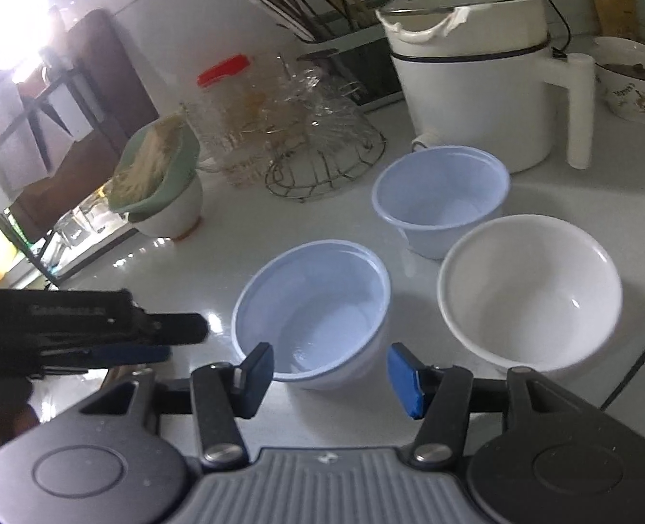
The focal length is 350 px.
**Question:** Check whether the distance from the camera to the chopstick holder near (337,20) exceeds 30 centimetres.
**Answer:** Yes

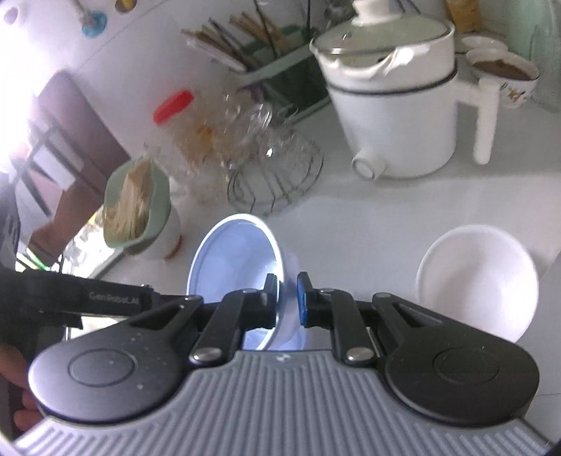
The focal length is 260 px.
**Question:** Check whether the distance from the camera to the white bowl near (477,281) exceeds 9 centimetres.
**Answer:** Yes

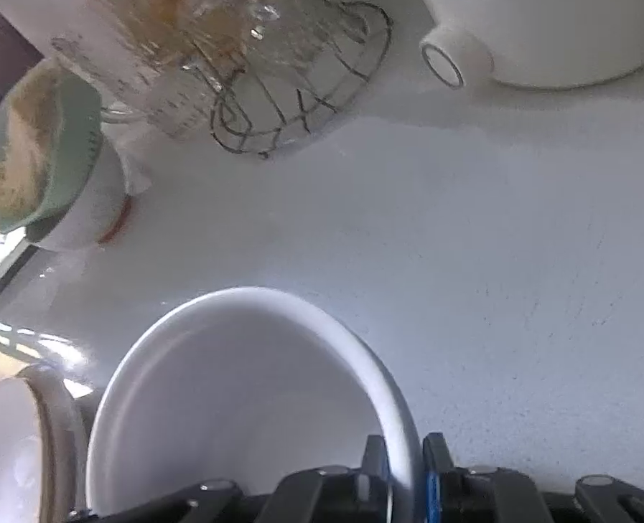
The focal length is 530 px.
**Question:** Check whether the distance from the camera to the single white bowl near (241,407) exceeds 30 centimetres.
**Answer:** No

